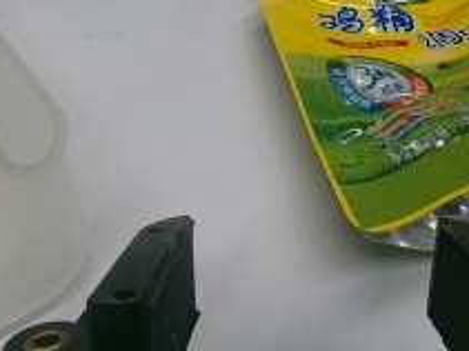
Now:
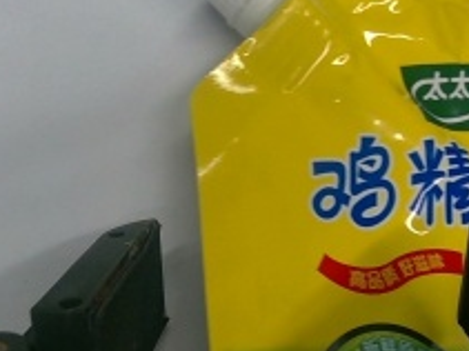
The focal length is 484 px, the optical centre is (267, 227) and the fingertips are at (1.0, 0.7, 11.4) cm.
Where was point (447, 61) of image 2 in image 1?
out of view
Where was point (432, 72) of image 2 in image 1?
out of view
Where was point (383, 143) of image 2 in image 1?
[353, 7]
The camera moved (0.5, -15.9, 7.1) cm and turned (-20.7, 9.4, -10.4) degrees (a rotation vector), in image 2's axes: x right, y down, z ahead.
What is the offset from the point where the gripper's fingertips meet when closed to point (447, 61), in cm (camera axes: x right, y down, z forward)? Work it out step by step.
Match in image 1: out of view, so can't triangulate
Depth ≈ 13.4 cm
Right of the camera = (x - centre x) * depth / focal length = (447 - 267) * 13.4 / 484 = 5.0 cm
Down from the camera = (y - centre y) * depth / focal length = (61 - 227) * 13.4 / 484 = -4.6 cm
From the fingertips = (right, down, depth) - fingertips = (5.0, -4.6, 13.4) - (1.0, 0.7, 11.4) = (4.0, -5.3, 2.0) cm
Between the fingers? no
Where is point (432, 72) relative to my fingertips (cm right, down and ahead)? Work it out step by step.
Match in image 1: out of view, so can't triangulate
Depth ≈ 13.1 cm
Right of the camera = (x - centre x) * depth / focal length = (432 - 267) * 13.1 / 484 = 4.5 cm
Down from the camera = (y - centre y) * depth / focal length = (72 - 227) * 13.1 / 484 = -4.2 cm
From the fingertips = (right, down, depth) - fingertips = (4.5, -4.2, 13.1) - (1.0, 0.7, 11.4) = (3.5, -4.9, 1.7) cm
Between the fingers? no
